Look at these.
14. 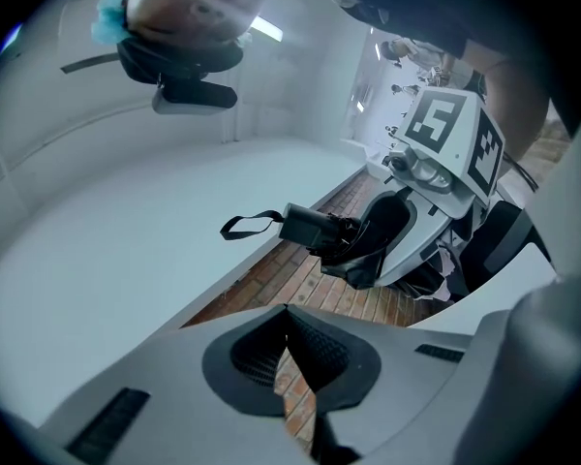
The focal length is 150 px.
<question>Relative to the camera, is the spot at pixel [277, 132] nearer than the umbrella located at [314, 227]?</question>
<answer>No.</answer>
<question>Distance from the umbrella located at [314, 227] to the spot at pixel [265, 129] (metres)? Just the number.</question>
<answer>2.72</answer>
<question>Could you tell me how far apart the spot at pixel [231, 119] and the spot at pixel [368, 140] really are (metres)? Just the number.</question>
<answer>3.90</answer>
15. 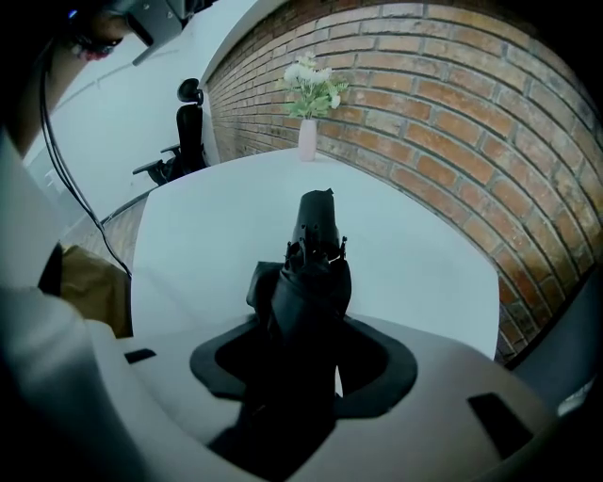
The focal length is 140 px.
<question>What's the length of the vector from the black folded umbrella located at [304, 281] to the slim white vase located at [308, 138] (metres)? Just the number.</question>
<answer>0.45</answer>
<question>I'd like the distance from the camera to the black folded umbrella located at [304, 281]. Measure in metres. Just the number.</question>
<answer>0.08</answer>
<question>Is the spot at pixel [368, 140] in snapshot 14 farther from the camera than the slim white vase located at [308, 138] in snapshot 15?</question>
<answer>Yes.</answer>
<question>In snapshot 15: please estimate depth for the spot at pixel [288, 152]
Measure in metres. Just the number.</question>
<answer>0.49</answer>
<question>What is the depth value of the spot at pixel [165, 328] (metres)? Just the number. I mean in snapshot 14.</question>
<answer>0.27</answer>
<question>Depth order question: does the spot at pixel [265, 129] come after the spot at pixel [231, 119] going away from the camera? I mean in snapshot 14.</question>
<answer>Yes.</answer>
